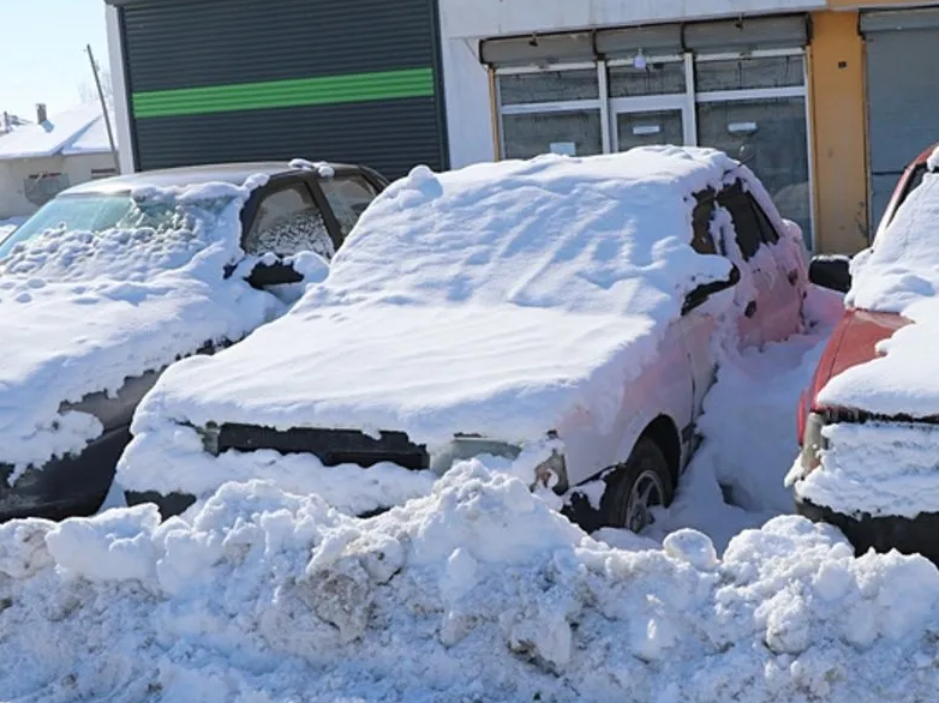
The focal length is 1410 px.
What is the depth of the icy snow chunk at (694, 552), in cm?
439.8
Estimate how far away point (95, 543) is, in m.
4.848
